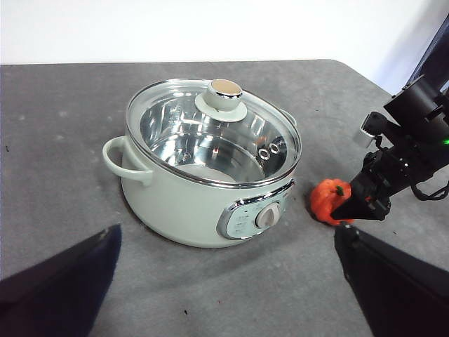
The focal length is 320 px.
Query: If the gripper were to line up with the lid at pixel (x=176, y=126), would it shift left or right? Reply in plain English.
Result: To bring the tool in line with the lid at pixel (x=176, y=126), nudge it left.
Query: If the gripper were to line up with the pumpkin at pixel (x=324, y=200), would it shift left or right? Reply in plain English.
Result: To bring the tool in line with the pumpkin at pixel (x=324, y=200), nudge it right.
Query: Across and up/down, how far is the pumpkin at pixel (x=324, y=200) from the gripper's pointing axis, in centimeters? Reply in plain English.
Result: In the gripper frame, pointing the fingers straight at the pumpkin at pixel (x=324, y=200) calls for a shift of 15.2 cm right and 15.5 cm down.
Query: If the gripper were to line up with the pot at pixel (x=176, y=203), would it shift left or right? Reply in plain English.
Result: To bring the tool in line with the pot at pixel (x=176, y=203), nudge it left.
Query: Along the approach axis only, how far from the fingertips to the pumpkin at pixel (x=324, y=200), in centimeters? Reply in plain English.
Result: Along the tool axis, the pumpkin at pixel (x=324, y=200) sits beyond the tool tip by 34.7 cm.
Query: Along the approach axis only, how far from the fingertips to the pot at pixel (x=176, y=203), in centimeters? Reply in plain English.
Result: Depth-wise, along the approach, the pot at pixel (x=176, y=203) lies in front of the fingers by 21.8 cm.
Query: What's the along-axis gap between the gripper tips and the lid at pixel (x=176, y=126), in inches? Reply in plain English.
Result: Measured along the approach axis, the fingertips are short of the lid at pixel (x=176, y=126) by 14.9 in.
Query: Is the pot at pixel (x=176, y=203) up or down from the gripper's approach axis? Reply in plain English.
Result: For pointing at the pot at pixel (x=176, y=203), the required vertical shift in the gripper frame is down.
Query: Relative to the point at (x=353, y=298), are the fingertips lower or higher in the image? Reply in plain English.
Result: The fingertips are higher in the image.
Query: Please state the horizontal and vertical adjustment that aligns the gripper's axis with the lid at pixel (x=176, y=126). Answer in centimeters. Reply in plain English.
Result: The alignment correction needed for the lid at pixel (x=176, y=126) in gripper coordinates is 8.3 cm left and 4.1 cm down.
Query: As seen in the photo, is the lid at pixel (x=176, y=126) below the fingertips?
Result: No.
